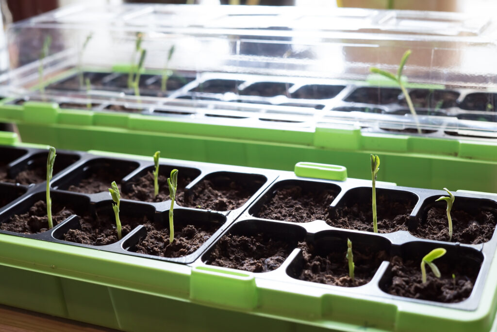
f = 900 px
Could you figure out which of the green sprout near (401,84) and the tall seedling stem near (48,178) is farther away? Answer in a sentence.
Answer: In this photo, of the green sprout near (401,84) and the tall seedling stem near (48,178), the more distant one is the green sprout.
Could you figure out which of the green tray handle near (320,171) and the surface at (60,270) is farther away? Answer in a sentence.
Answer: In this photo, of the green tray handle near (320,171) and the surface at (60,270), the more distant one is the green tray handle near (320,171).
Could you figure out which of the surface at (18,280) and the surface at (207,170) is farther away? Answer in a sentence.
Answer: In this photo, of the surface at (18,280) and the surface at (207,170), the more distant one is the surface at (207,170).
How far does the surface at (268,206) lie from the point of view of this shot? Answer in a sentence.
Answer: The surface at (268,206) sits 538 mm from the camera.
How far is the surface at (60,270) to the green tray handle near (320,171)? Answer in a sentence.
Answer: The actual distance between the surface at (60,270) and the green tray handle near (320,171) is close to 171 mm.
